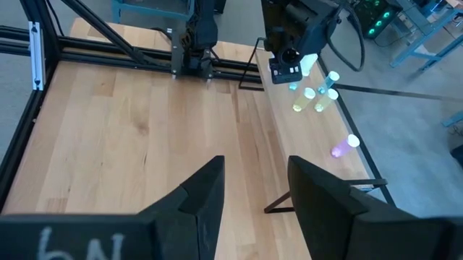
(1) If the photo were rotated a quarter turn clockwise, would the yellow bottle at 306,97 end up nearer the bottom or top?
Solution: bottom
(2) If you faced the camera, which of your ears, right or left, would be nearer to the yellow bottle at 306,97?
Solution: left
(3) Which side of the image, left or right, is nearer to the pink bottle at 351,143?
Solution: right
